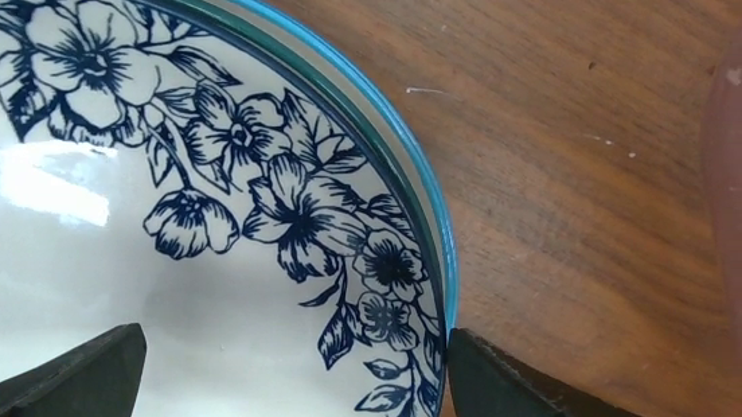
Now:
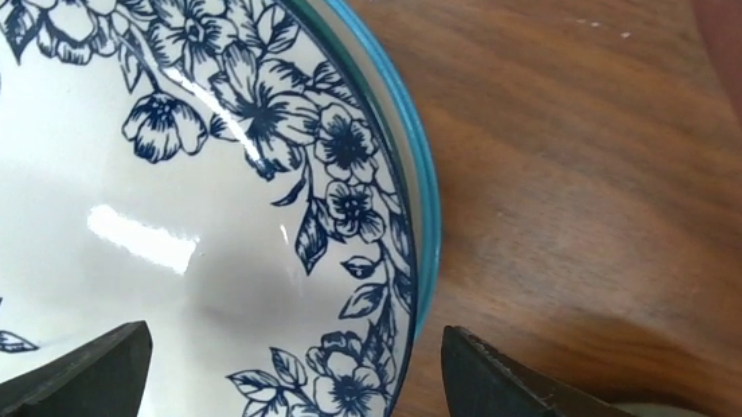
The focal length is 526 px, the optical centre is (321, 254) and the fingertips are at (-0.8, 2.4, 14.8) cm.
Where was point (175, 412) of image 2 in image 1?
out of view
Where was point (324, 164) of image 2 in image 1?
[362, 276]
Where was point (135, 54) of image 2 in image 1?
[166, 148]
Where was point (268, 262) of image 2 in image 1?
[286, 355]
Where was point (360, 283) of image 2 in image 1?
[382, 382]
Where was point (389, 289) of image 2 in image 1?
[412, 394]
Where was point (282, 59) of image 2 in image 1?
[338, 180]
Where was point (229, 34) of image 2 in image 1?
[281, 145]
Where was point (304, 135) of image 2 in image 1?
[345, 247]
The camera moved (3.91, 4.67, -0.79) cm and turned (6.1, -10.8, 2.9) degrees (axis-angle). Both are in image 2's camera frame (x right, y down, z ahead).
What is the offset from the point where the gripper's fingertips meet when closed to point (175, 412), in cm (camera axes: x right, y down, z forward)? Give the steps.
Match in image 1: out of view, so can't triangulate
Estimated depth: about 18.5 cm
Right of the camera = (x - centre x) * depth / focal length = (175 - 321) * 18.5 / 526 = -5.1 cm
Down from the camera = (y - centre y) * depth / focal length = (412 - 254) * 18.5 / 526 = 5.6 cm
Offset = (right, down, depth) - fingertips = (-5.1, 5.6, 18.5) - (-0.8, 2.4, 14.8) = (-4.3, 3.2, 3.7) cm
Between the fingers? no
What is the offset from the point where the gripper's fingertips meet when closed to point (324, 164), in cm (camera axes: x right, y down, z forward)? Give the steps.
Match in image 1: (362, 276)
Lens distortion: small
Corrected for the turn = (362, 276) rotated by (-6.1, 10.8, -2.9) degrees = (468, 330)
Disparity in y = 330 - 164 = 166 px
Pixels from centre = 330 - 254 = 76 px
Depth = (focal length * move down - pixels from centre * move ahead) / disparity = (526 * 4.67 - 76 * (-0.79)) / 166 = (2456.42 - (-60.04)) / 166 = 2516.46 / 166 = 15.2 cm
Right of the camera = (x - centre x) * depth / focal length = (324 - 321) * 15.2 / 526 = 0.1 cm
Down from the camera = (y - centre y) * depth / focal length = (164 - 254) * 15.2 / 526 = -2.6 cm
Offset = (right, down, depth) - fingertips = (0.1, -2.6, 15.2) - (-0.8, 2.4, 14.8) = (0.9, -5.0, 0.4) cm
Between the fingers? no
